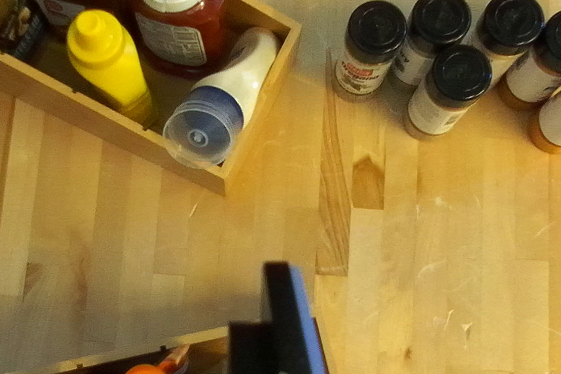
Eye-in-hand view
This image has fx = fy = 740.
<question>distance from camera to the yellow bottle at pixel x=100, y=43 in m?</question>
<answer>0.52</answer>
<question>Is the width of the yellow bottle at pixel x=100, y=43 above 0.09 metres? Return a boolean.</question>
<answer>false</answer>
